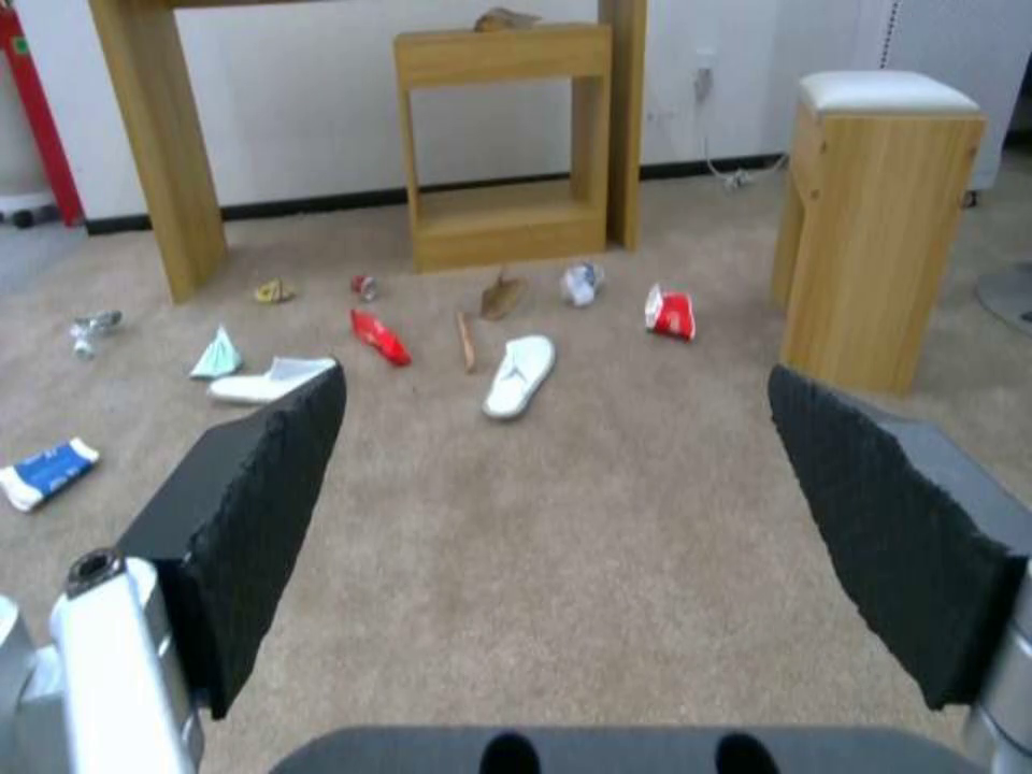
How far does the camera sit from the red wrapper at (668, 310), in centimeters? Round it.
From the viewpoint of this photo, the red wrapper at (668, 310) is 119 cm away.
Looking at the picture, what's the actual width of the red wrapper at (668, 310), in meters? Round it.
In reality, the red wrapper at (668, 310) is 0.11 m wide.
